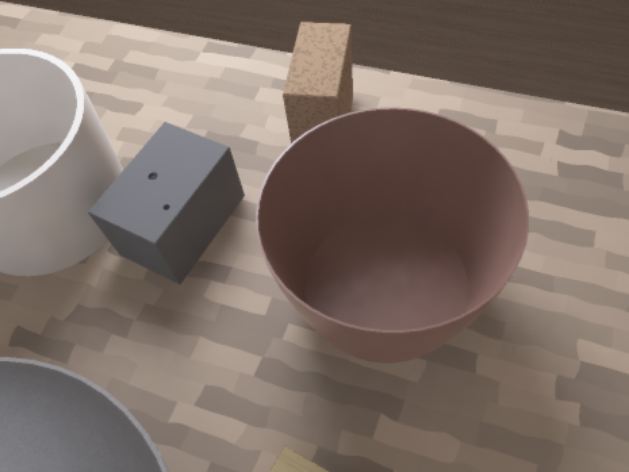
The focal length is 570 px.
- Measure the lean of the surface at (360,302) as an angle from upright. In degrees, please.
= 90
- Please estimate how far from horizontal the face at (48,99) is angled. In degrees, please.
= 87
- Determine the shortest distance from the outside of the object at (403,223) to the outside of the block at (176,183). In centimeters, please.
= 6.1
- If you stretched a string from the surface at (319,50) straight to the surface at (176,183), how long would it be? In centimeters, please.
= 14.0
